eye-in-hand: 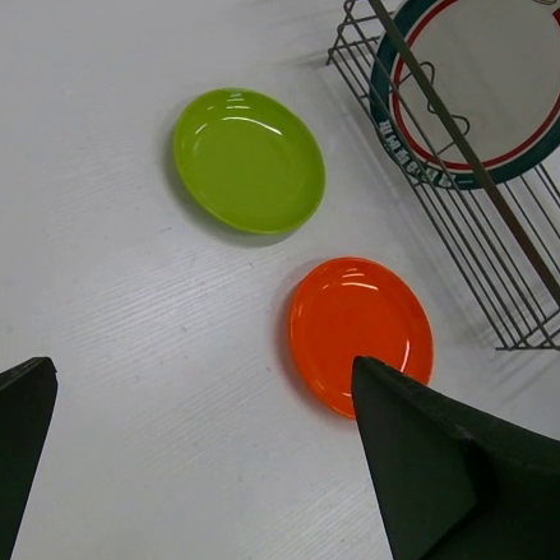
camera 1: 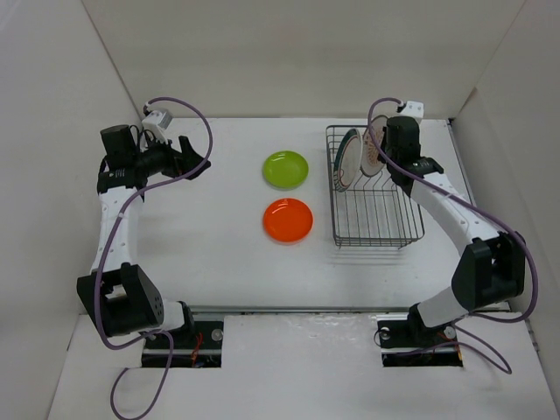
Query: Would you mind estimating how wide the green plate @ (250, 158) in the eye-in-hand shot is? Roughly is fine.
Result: About 150 mm across.
